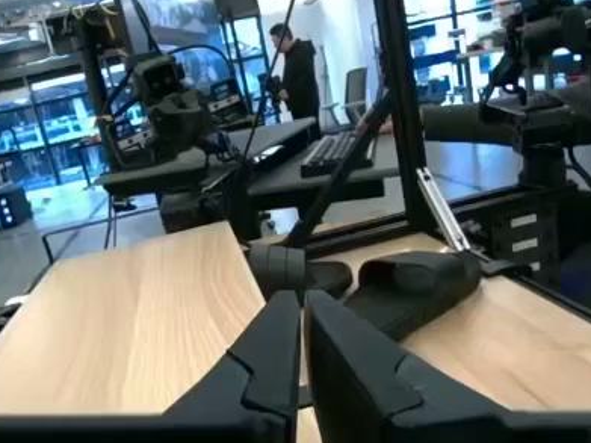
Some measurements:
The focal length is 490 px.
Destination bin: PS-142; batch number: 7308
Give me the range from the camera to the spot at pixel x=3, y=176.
about 4637 mm
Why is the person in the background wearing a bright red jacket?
The person's clothing is actually black, not bright red.
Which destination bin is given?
PS-142
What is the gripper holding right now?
The gripper isn't holding anything; its dark fingers are closed together with nothing visible between them.
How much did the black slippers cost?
The photo can't show what the slippers cost, so I can't tell.
